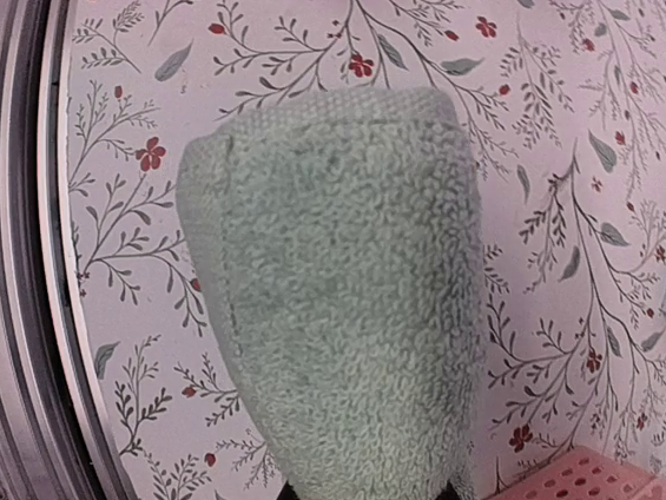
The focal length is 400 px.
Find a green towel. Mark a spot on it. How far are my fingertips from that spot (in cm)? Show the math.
Where the fingertips would meet: pixel (367, 473), depth ≈ 9.3 cm
Green towel: pixel (330, 206), depth ≈ 5.8 cm
Ahead = object depth - fingertip depth = 5.8 - 9.3 = -3.5 cm
Right of the fingertips ≈ -0.6 cm
Down from the fingertips ≈ -6.1 cm
Straight-line distance = √(ahead² + right² + down²) = √((-3.5)² + (-0.6)² + (-6.1)²) = 7.1 cm
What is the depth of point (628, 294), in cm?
25.2
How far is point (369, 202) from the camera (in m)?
0.058
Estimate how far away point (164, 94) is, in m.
0.198
